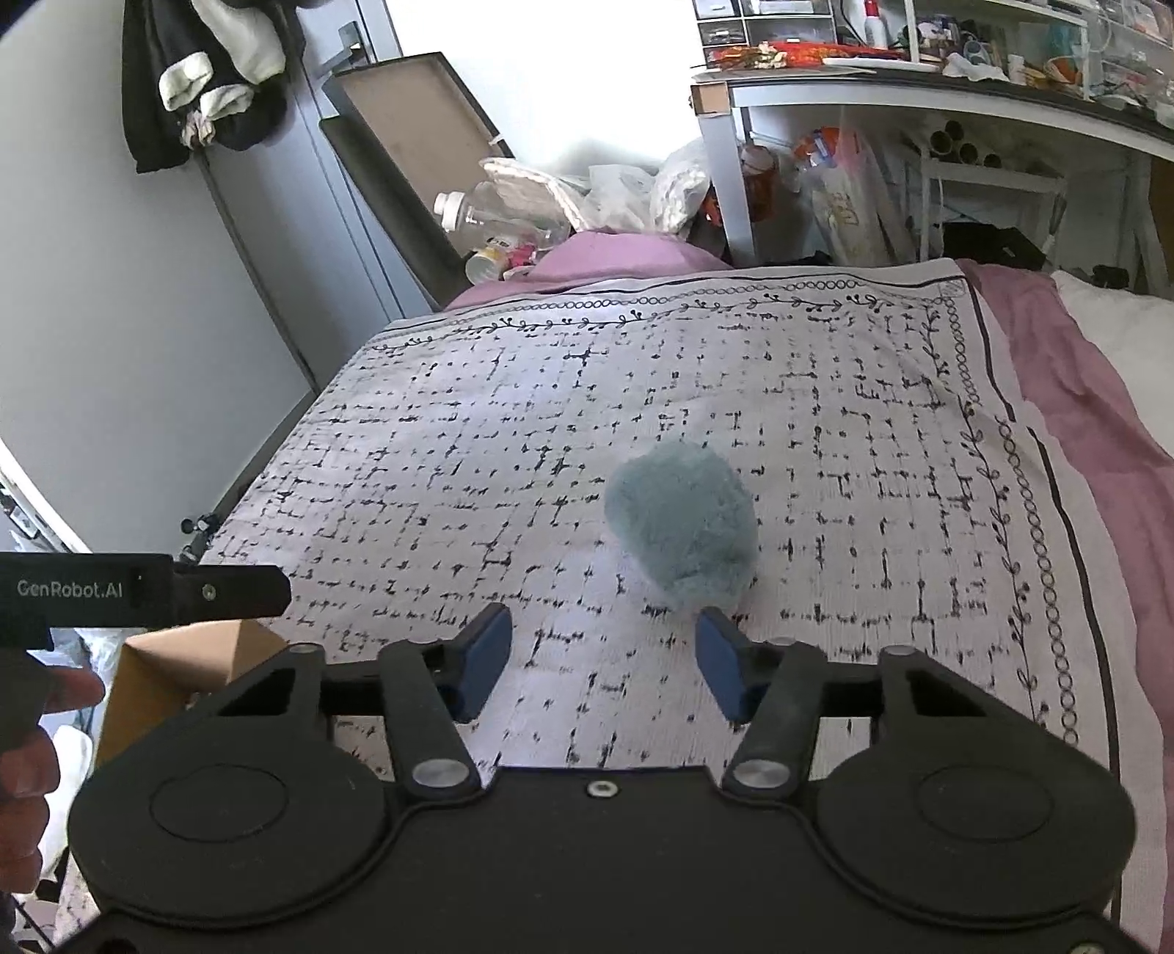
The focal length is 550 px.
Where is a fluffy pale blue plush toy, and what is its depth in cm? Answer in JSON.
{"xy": [679, 508], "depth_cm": 26.5}
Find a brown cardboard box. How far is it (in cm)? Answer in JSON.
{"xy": [165, 667], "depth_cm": 29.1}
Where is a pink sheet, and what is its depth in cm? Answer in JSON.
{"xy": [588, 256], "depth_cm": 70.5}
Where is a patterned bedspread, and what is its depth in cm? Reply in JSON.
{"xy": [923, 511], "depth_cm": 30.1}
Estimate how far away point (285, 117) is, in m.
0.964
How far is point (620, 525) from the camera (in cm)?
28.1
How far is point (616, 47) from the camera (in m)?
0.782
